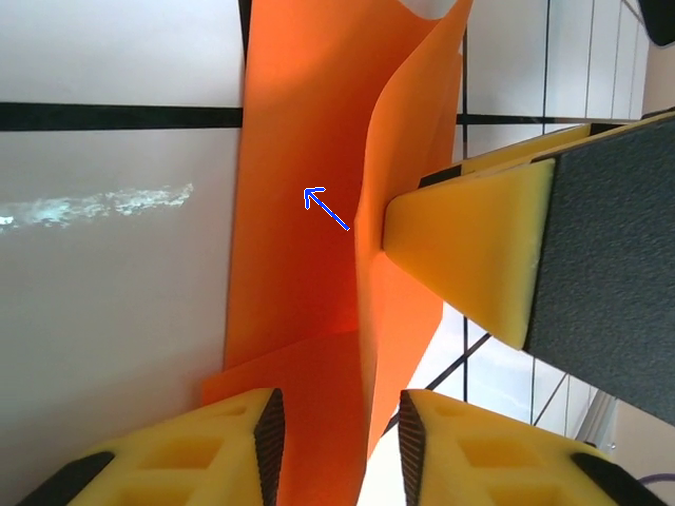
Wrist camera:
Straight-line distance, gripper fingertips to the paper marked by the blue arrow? 51 mm.
